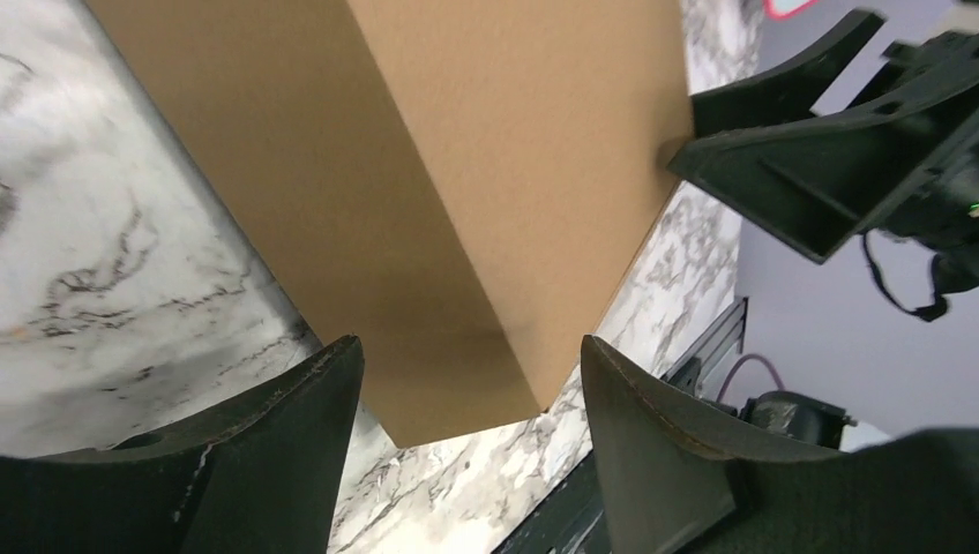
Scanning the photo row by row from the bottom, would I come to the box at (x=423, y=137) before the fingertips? Nope.
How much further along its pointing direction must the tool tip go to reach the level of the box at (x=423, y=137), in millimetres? Close to 16 mm.
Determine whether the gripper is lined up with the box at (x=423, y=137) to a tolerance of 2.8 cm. nope
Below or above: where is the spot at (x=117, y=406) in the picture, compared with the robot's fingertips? In the picture, the spot at (x=117, y=406) is below the robot's fingertips.
